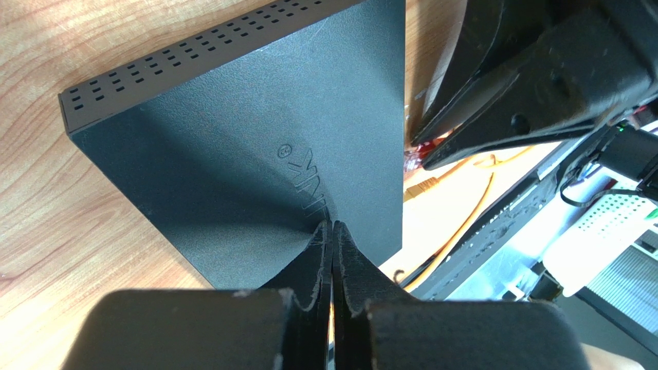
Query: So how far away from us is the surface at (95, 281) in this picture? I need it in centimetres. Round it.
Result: About 13 cm
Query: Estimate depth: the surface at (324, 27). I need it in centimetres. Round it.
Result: About 9 cm
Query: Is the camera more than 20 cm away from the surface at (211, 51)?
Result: Nope
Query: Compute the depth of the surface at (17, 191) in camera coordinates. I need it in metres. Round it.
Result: About 0.09 m
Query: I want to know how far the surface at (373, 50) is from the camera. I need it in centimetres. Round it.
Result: About 11 cm
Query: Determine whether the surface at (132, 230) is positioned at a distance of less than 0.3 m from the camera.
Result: Yep
